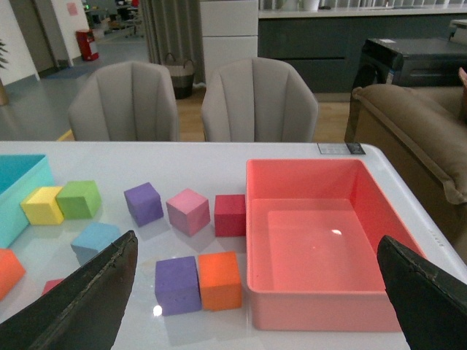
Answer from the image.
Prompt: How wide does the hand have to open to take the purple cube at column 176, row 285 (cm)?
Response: I'd put it at 6.2 cm.

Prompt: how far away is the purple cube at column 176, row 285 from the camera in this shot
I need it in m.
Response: It's 0.418 m away.

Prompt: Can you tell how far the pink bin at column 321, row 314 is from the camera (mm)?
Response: Roughly 387 mm.

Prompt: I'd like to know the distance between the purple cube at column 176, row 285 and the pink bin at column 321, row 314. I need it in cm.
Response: I'd say 20.4 cm.

